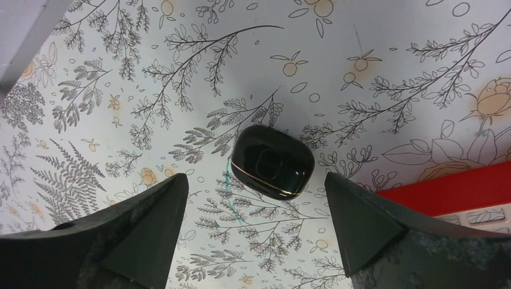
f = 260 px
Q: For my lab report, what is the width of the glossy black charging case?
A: 0.051 m
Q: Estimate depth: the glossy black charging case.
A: 0.162 m
